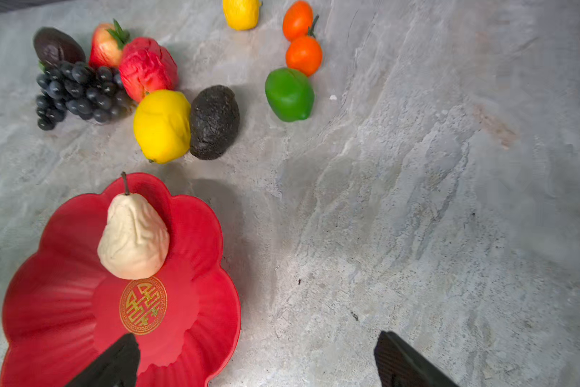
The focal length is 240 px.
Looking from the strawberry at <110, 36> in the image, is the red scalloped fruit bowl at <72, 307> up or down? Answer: down
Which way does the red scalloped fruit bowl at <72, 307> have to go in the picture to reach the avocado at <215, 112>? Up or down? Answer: up
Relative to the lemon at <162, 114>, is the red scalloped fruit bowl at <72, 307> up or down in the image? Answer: down
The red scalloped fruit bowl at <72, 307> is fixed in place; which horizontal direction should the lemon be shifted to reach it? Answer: left
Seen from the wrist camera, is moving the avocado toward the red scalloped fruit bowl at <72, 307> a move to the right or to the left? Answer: left
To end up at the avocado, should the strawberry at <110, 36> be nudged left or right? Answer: right
